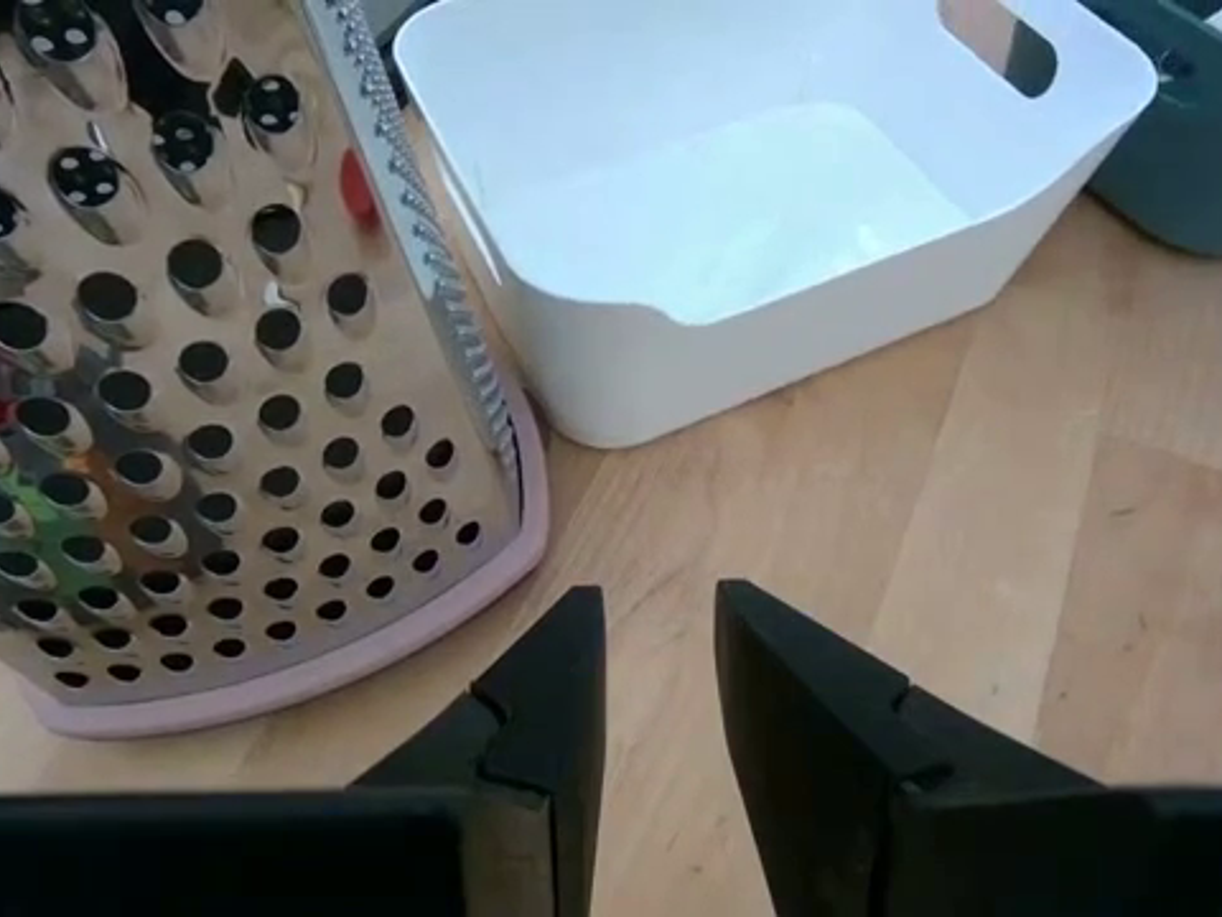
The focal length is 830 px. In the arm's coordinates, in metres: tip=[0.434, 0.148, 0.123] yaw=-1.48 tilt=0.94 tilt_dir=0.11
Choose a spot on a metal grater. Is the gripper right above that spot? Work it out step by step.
Metal grater: at (136, 411)
Going straight down, the gripper lands at: (624, 806)
Gap right in the picture ≈ -0.080 m
Gap up in the picture ≈ 0.034 m
Picture right, in the arm's axes = (cos(yaw), sin(yaw)) = (cos(-1.48), sin(-1.48)) = (0.091, -0.996)
Picture up, in the arm's axes = (-sin(yaw), cos(yaw)) = (0.996, 0.091)
Move = gap right * picture right + gap up * picture up = -0.080 * (0.091, -0.996) + 0.034 * (0.996, 0.091) = (0.027, 0.083) m
Goal = tip + move = (0.434, 0.148) + (0.027, 0.083) = (0.461, 0.231) m
Length of the move = sqrt(0.027^2 + 0.083^2) = 0.087 m
Lined up (within 0.02 m)? 0.087 >= 0.02, so no
